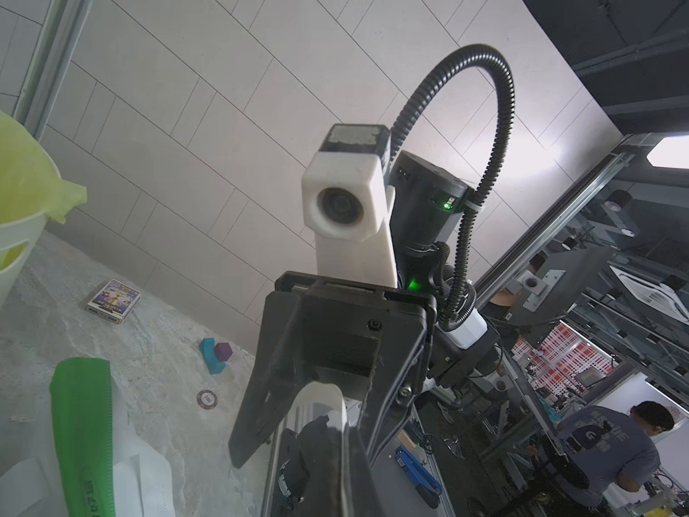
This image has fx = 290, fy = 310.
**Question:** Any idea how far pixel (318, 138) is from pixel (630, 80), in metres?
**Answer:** 2.361 metres

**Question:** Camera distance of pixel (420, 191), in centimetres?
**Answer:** 22.7 centimetres

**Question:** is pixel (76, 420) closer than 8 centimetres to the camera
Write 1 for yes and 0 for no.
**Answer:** 0

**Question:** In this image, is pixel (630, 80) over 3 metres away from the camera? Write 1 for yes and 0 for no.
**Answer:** 0

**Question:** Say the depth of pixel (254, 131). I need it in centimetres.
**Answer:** 62.0 centimetres

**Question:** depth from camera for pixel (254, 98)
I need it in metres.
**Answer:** 0.600 metres

